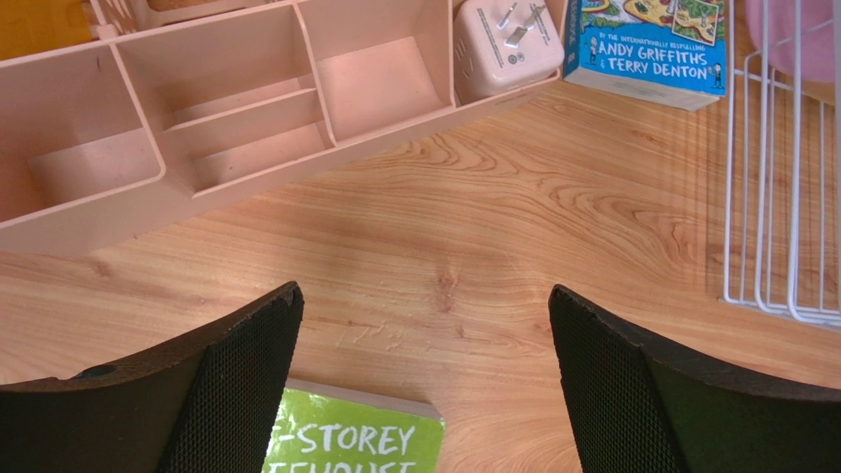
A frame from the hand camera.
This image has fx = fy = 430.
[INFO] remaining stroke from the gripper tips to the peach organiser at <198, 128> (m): 0.100
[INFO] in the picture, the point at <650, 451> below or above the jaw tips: below
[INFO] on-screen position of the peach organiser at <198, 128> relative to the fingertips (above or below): above
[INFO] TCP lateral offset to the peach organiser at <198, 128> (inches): left: 4.6
